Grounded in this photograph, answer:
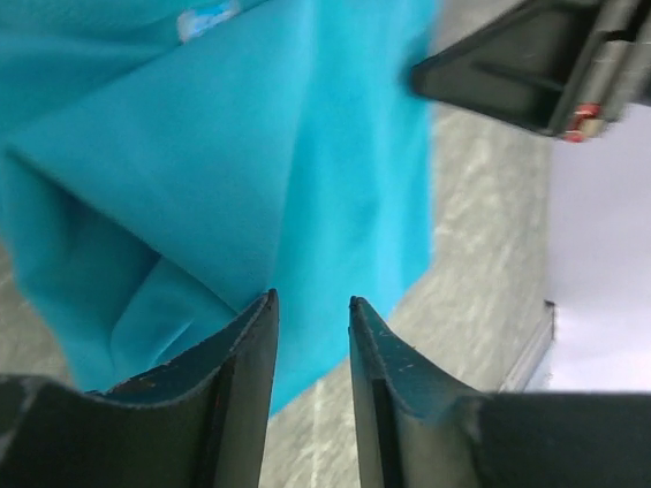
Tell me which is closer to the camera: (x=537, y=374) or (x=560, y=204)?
(x=560, y=204)

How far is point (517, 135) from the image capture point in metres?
0.474

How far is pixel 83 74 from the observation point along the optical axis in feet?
0.520

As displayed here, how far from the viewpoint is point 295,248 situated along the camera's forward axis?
210 millimetres

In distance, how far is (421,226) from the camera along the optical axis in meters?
0.303

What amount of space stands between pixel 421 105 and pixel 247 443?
9.25 inches

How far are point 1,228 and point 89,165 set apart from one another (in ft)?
0.119

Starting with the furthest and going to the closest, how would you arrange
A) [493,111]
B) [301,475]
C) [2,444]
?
[301,475]
[493,111]
[2,444]

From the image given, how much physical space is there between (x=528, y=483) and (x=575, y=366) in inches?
32.46

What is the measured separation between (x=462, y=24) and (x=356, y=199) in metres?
0.209

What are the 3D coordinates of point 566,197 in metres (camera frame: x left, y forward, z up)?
(-0.323, 0.598, 0.063)

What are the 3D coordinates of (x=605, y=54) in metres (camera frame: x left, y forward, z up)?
(-0.131, 0.209, 0.089)

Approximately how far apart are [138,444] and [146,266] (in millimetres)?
138

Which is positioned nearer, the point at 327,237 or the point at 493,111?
the point at 327,237

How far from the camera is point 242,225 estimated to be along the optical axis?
17.8 centimetres

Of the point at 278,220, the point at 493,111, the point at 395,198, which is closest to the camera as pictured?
the point at 278,220

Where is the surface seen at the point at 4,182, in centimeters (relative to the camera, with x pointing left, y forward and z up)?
(10.4, 14.7, 2.0)

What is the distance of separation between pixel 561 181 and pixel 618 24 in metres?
0.422

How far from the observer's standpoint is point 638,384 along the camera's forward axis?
668 mm

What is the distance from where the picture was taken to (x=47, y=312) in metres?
0.160

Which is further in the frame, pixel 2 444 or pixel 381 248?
pixel 381 248

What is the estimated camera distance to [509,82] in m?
0.236

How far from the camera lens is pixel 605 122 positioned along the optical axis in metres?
0.222
